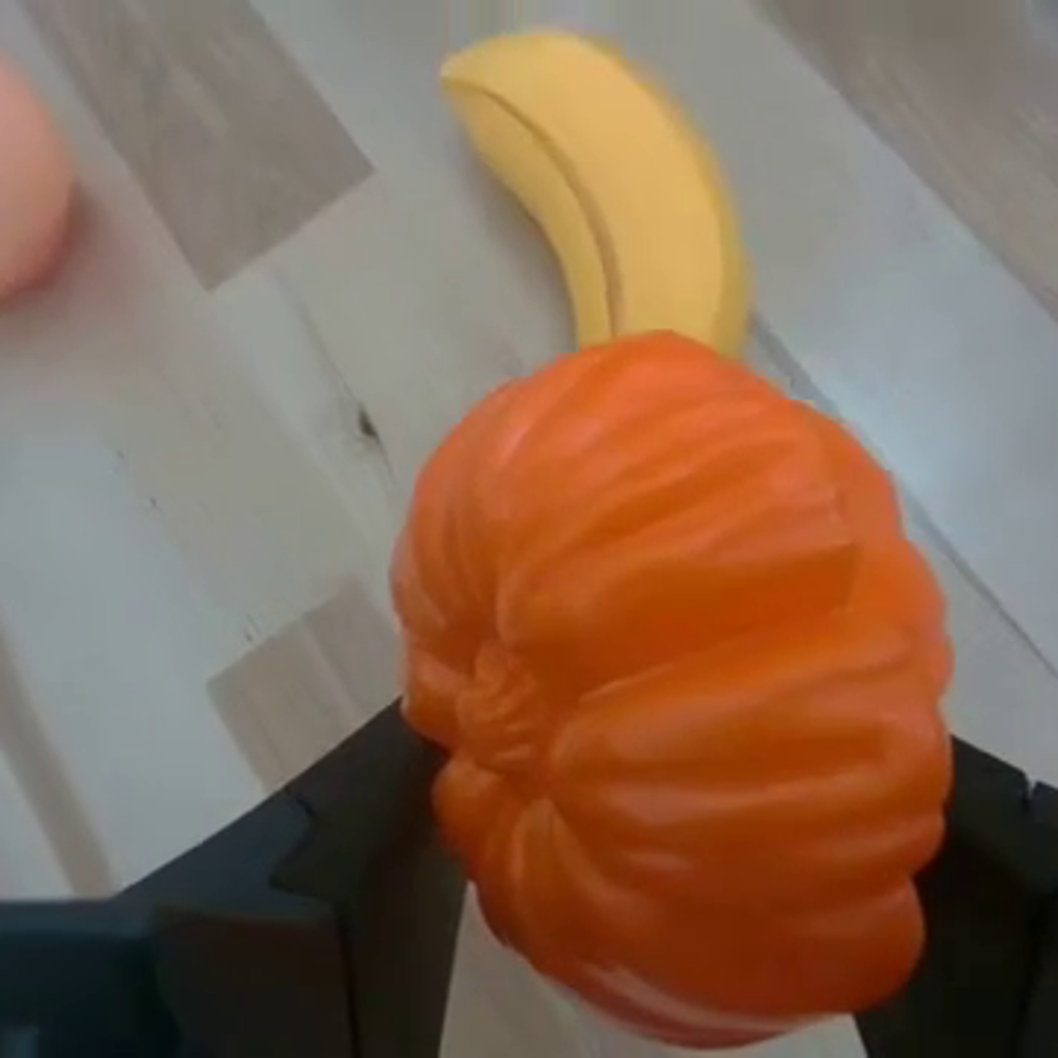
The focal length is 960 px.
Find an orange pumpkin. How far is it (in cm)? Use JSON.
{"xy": [677, 683], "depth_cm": 6.8}
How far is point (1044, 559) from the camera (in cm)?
17.5
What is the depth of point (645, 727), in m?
0.067
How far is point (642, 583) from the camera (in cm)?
6.8
